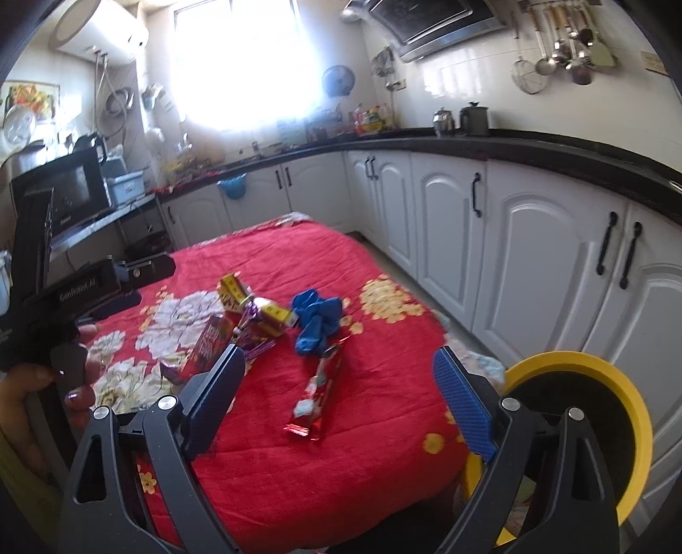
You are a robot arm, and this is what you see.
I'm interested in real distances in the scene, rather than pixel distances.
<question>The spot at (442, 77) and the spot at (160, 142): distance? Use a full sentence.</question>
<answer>The estimated distance from the spot at (160, 142) to the spot at (442, 77) is 201.2 centimetres.</answer>
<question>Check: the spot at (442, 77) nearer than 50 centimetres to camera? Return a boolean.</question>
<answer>False</answer>
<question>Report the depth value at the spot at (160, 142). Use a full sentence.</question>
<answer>The distance from the camera to the spot at (160, 142) is 145.1 centimetres.</answer>
